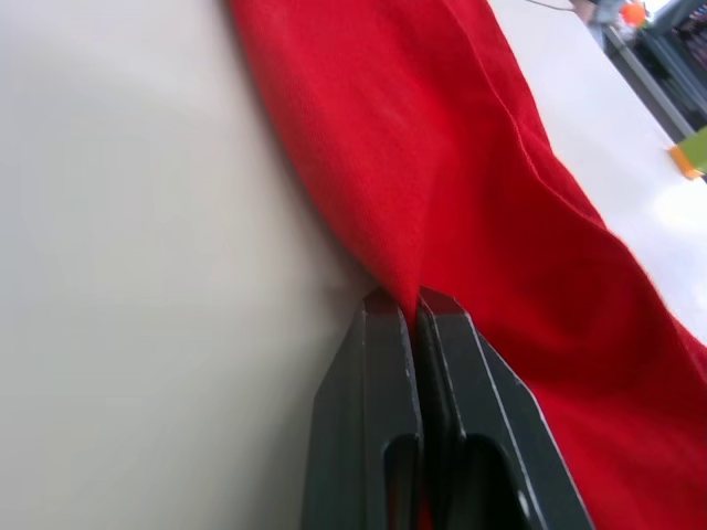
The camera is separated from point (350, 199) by 9 centimetres.
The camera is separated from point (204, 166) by 10 centimetres.
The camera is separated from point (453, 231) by 12 centimetres.
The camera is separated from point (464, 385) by 6 centimetres.
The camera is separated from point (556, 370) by 10 centimetres.
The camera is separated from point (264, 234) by 10 centimetres.
